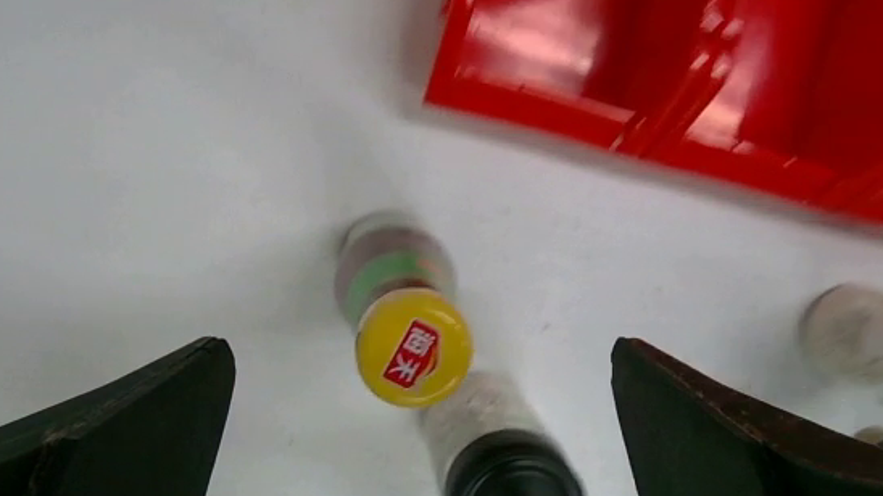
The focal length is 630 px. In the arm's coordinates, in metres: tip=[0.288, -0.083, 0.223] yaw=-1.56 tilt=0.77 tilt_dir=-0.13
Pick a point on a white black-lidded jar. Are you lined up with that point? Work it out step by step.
White black-lidded jar: pixel (503, 472)
Going straight down, the gripper lands at: (412, 330)
Error right in the picture: about 0.044 m
Error up in the picture: about -0.079 m
Picture right, in the arm's axes = (cos(yaw), sin(yaw)) = (cos(-1.56), sin(-1.56)) = (0.011, -1.000)
Picture up, in the arm's axes = (-sin(yaw), cos(yaw)) = (1.000, 0.011)
Move = error right * picture right + error up * picture up = 0.044 * (0.011, -1.000) + (-0.079) * (1.000, 0.011) = (-0.079, -0.045) m
New position = tip + move = (0.288, -0.083) + (-0.079, -0.045) = (0.209, -0.128) m
Distance to move = sqrt((-0.079)^2 + (-0.045)^2) = 0.091 m
Lined up (within 0.02 m)? 0.091 >= 0.02, so no
